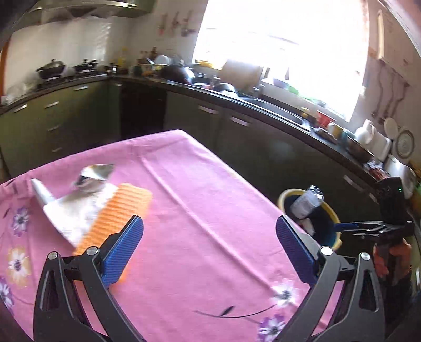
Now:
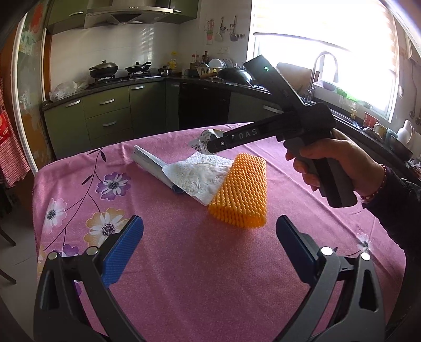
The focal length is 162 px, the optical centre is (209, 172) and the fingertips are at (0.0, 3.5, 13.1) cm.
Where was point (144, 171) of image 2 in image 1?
[40, 207]
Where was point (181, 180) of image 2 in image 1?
[60, 219]
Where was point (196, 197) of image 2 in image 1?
[68, 239]
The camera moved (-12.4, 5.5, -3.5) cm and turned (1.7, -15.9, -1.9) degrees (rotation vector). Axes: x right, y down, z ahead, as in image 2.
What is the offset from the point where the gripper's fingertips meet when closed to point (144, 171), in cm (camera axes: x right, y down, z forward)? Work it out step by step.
Same point in image 1: (40, 207)
Lens distortion: too large to triangulate
Estimated depth ≈ 26.2 cm
Right of the camera ≈ -11.0 cm
Down from the camera ≈ -0.1 cm
From the fingertips = (right, down, depth) - fingertips = (-11.0, -0.1, 26.2) - (0.0, 3.5, 13.1) = (-11.0, -3.6, 13.1) cm
Is that point where the fingertips would close? no
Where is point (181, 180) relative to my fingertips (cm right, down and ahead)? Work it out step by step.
Same point in image 1: (60, 219)
Lens distortion: too large to triangulate
Estimated depth ≈ 23.7 cm
Right of the camera = (x - centre x) · depth / focal length = (181 - 209) · 23.7 / 162 = -4.1 cm
Down from the camera = (y - centre y) · depth / focal length = (180 - 172) · 23.7 / 162 = 1.2 cm
From the fingertips = (right, down, depth) - fingertips = (-4.1, 1.2, 23.7) - (0.0, 3.5, 13.1) = (-4.1, -2.3, 10.6) cm
Is that point where the fingertips would close? no
